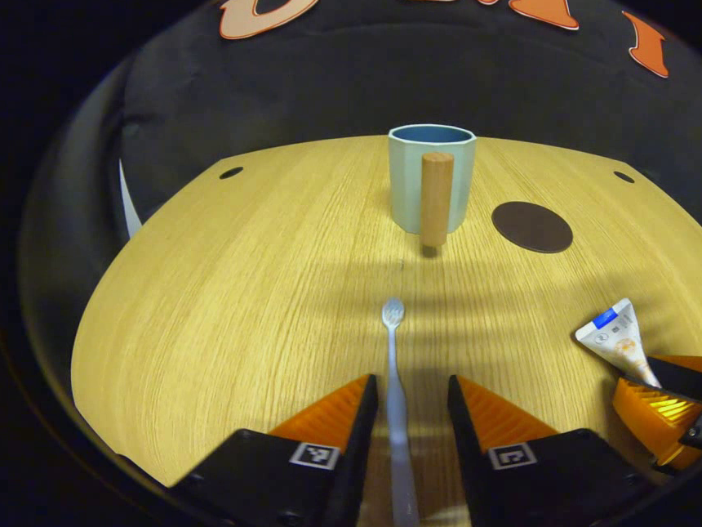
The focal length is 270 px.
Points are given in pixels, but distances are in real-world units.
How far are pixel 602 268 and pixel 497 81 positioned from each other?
47.3cm

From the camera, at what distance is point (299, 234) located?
0.279 m

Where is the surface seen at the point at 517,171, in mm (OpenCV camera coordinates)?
(251, -171, 325)

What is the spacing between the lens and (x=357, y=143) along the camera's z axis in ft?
1.632

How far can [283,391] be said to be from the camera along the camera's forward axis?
0.508 feet

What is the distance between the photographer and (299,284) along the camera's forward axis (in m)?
0.224

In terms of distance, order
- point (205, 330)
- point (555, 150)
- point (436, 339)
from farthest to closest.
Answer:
point (555, 150)
point (205, 330)
point (436, 339)

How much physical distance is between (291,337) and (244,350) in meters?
0.043

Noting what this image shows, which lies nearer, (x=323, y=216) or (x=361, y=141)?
(x=323, y=216)

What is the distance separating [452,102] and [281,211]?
1.412 feet

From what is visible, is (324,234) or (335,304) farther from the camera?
(324,234)

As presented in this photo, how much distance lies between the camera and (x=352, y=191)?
331 millimetres

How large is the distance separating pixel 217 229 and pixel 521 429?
389mm

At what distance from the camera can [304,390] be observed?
15.3cm

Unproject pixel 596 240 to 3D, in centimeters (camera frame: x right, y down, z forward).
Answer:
(26.7, -3.3, 19.3)

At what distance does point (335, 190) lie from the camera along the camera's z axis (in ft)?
1.117

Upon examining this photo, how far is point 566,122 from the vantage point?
1.173 ft

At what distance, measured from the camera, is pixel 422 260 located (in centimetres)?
22.1

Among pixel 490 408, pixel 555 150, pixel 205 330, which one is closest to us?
pixel 490 408

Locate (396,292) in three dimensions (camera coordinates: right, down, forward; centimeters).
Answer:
(3.5, 2.5, 20.0)

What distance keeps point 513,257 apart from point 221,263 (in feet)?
0.991

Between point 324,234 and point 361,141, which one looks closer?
point 324,234

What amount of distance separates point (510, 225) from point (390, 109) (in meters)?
0.416
